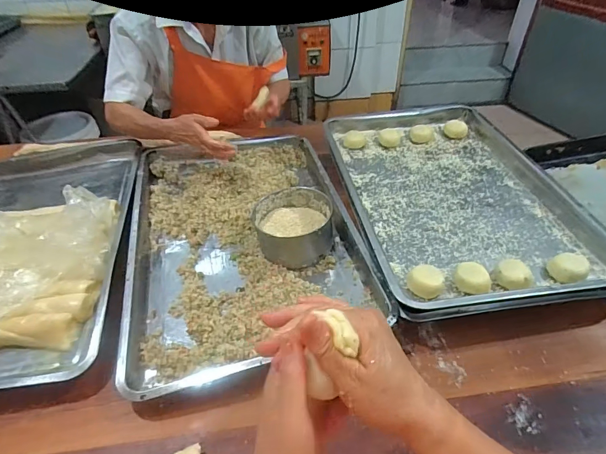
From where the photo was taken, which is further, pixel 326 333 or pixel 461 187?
pixel 461 187

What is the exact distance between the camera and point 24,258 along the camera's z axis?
66.2 centimetres

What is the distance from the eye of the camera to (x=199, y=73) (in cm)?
100.6

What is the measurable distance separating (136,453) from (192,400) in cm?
8.7

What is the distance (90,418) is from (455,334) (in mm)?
536

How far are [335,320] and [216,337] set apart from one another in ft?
1.107

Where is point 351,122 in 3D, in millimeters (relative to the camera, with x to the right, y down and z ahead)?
(120, -262, 964)

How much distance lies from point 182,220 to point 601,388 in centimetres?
72.6

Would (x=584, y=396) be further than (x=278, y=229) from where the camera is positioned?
No

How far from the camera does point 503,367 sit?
0.549 meters

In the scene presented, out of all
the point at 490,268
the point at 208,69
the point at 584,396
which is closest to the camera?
the point at 584,396

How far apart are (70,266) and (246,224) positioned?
30.6 centimetres

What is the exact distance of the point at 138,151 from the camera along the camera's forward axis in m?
0.874

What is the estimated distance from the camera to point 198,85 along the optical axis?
3.386ft

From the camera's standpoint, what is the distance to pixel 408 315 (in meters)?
0.549

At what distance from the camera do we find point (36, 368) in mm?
568

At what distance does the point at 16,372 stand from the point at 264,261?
1.305 feet

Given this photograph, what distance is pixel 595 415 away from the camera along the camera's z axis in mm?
493

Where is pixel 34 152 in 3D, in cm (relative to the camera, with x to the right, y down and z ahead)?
(-67.8, -18.8, 97.4)

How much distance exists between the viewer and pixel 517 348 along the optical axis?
0.566 metres

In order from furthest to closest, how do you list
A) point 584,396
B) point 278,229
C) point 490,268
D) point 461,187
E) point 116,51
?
point 116,51 > point 461,187 > point 278,229 > point 490,268 > point 584,396

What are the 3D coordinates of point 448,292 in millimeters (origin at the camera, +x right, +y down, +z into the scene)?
(228, 102, 600)

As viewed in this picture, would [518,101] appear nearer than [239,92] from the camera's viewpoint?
No
